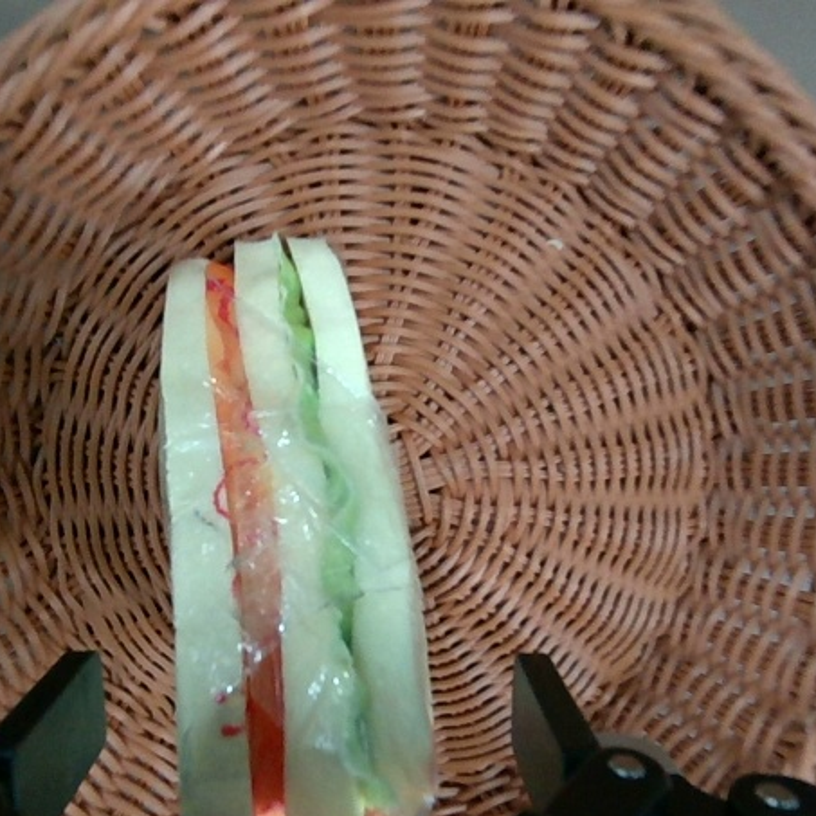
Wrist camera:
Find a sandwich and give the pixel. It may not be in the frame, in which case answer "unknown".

x=290, y=597

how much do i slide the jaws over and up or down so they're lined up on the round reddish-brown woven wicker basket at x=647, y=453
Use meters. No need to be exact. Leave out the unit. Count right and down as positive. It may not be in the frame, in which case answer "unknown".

(0.10, -0.04)

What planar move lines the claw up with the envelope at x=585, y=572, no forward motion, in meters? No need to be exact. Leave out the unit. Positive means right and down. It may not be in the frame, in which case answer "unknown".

unknown

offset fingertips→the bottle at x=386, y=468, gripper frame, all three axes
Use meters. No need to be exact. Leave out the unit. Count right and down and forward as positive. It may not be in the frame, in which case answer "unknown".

unknown

